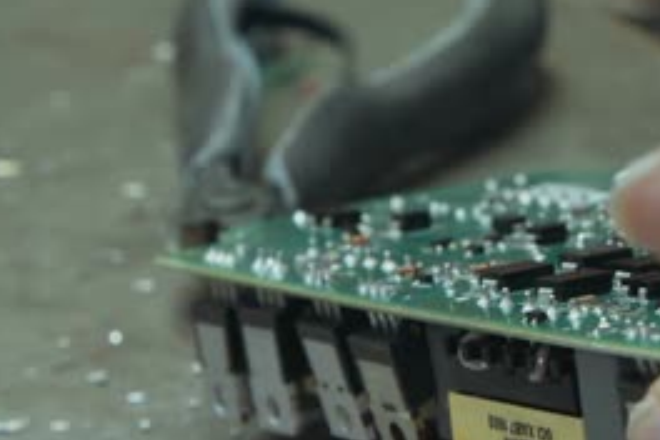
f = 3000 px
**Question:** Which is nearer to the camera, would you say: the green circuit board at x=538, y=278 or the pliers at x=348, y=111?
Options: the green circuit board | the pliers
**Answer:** the green circuit board

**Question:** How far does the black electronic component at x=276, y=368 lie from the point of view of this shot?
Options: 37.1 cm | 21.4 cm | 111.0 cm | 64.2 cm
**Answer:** 37.1 cm

